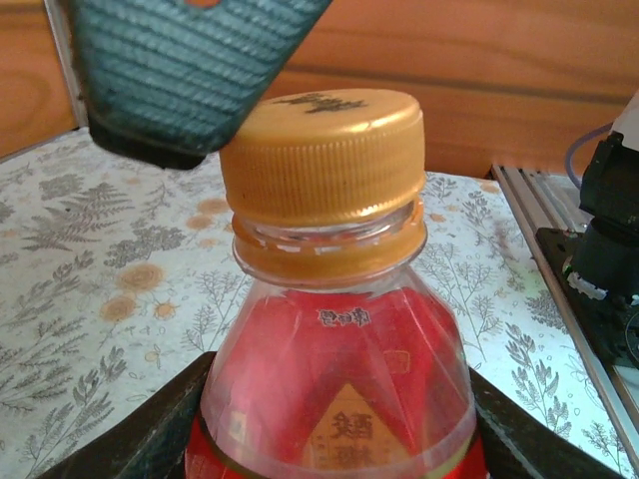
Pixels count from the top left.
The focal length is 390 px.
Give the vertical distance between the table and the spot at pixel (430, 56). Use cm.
It's 15.9 cm up.
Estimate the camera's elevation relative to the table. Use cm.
The camera is at 23.8 cm.
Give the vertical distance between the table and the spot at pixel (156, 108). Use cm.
Its height is 22.6 cm.
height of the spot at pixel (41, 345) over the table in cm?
Its height is 0.0 cm.
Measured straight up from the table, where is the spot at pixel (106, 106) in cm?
Its height is 22.6 cm.
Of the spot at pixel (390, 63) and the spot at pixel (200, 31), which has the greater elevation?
The spot at pixel (200, 31) is higher.
